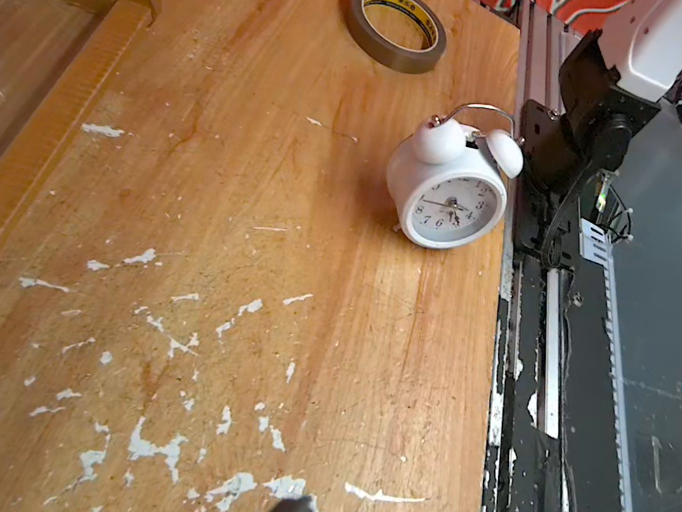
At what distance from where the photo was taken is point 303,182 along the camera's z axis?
41.9 cm

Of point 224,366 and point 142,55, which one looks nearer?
point 224,366

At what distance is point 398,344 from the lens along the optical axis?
378mm

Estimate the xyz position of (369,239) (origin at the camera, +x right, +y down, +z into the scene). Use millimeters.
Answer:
(24, -12, 412)

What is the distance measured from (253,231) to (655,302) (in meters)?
0.38

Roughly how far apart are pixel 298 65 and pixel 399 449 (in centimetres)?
30.4

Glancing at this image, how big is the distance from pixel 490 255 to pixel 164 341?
0.24 meters

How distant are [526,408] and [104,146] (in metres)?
0.32

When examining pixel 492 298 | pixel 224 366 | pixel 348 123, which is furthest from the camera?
pixel 348 123

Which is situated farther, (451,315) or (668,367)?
(668,367)

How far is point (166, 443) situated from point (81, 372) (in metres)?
0.05

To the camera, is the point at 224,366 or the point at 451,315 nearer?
the point at 224,366

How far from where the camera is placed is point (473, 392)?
1.228ft

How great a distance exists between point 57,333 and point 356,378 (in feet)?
0.51

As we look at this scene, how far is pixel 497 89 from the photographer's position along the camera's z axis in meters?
0.56

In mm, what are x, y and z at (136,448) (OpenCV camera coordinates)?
(-92, 87, 313)

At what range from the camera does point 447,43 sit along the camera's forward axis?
0.56 m

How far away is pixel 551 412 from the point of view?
38.5 centimetres

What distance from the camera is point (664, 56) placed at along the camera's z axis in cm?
34.2

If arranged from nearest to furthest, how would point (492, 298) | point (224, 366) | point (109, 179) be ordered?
point (224, 366)
point (109, 179)
point (492, 298)

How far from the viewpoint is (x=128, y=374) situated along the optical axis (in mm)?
328

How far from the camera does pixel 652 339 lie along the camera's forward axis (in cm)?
45.0

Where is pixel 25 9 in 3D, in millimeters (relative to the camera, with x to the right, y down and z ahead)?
(-190, -150, 414)
